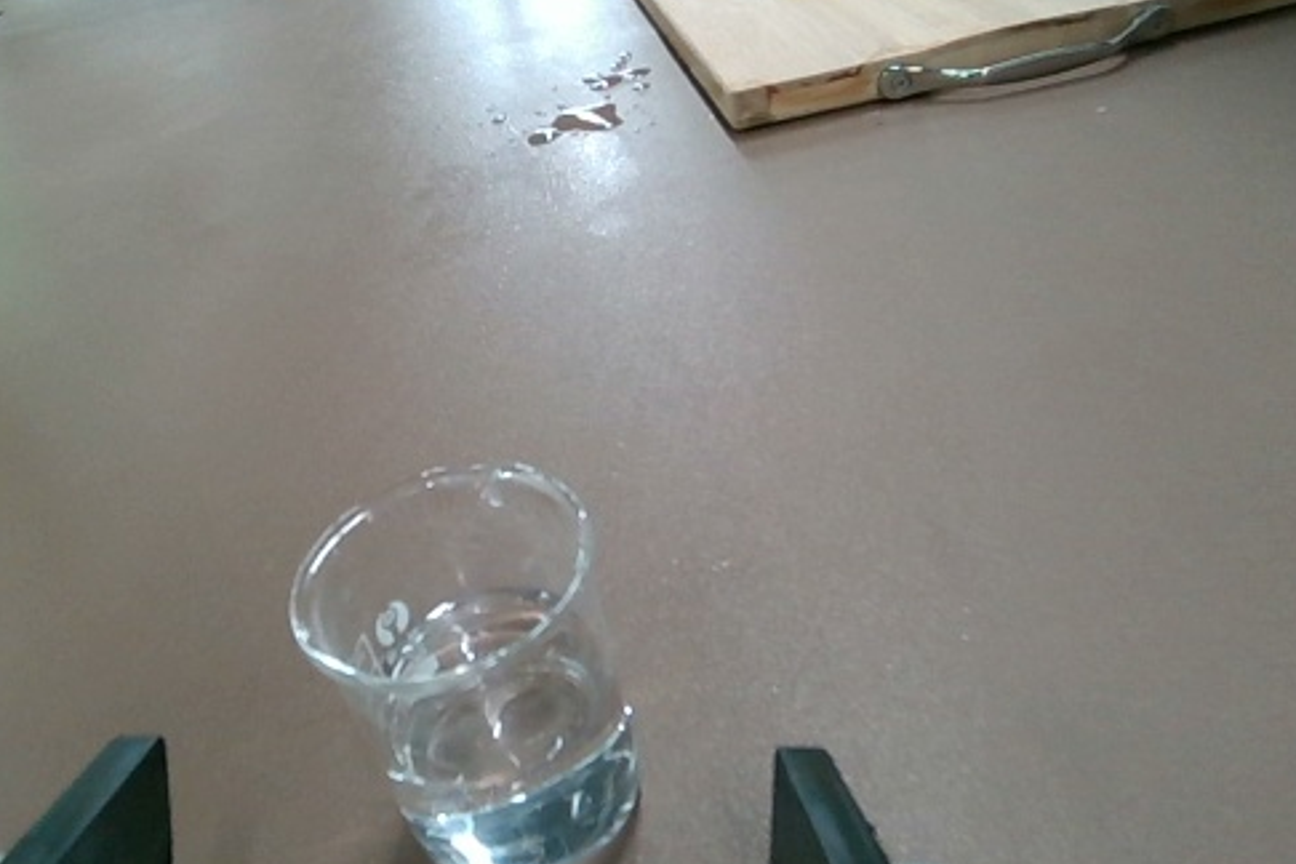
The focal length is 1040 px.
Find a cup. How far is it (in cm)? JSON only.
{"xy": [444, 601], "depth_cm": 18.8}
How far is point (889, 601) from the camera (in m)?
0.209
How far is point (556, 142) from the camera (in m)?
0.455
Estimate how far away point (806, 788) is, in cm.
13.4
